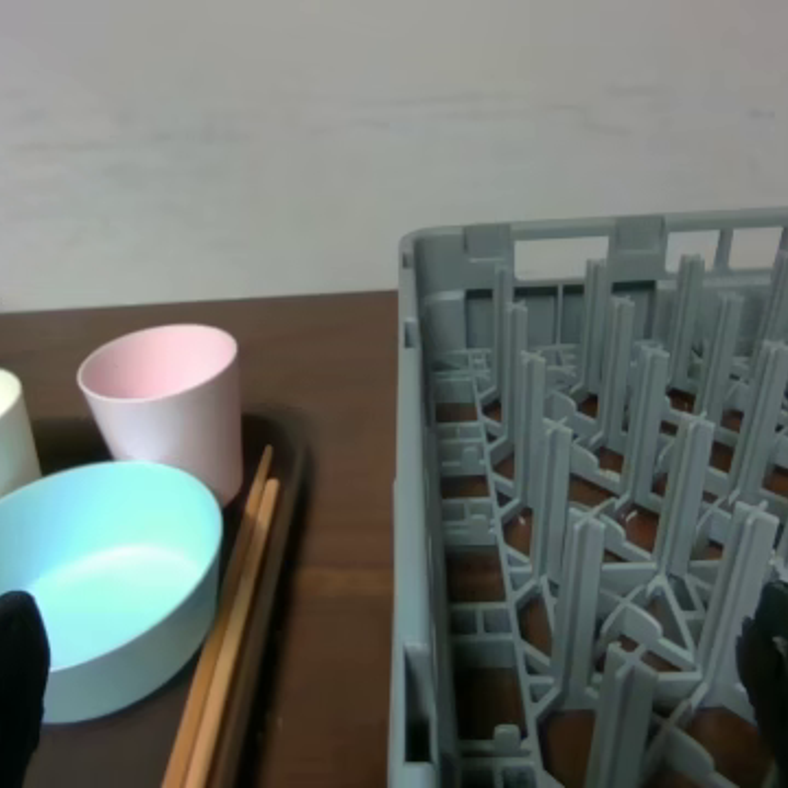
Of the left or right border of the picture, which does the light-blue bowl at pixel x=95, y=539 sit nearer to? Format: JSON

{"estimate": "left"}

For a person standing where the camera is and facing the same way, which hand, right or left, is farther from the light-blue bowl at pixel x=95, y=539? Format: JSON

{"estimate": "right"}

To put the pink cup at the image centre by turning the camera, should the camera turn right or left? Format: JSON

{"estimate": "left"}

